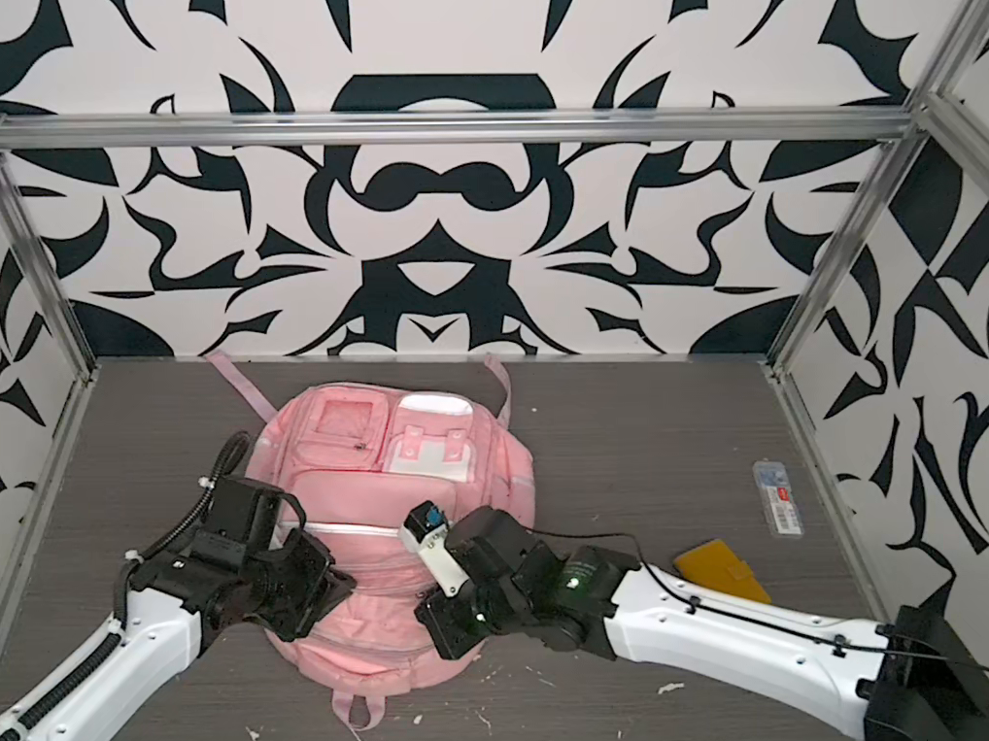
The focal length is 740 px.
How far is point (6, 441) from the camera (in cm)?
102.2
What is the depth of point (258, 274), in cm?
116.4
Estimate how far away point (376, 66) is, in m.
0.920
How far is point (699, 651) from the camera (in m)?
0.530
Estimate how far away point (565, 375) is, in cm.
127.4
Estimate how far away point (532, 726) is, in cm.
86.1
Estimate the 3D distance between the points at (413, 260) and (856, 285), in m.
0.667
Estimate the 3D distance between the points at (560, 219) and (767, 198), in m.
0.294
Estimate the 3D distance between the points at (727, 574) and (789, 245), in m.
0.530
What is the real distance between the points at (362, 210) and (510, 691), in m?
0.694
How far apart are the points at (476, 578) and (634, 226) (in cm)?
69.5
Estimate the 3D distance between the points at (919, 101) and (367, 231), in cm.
73.5
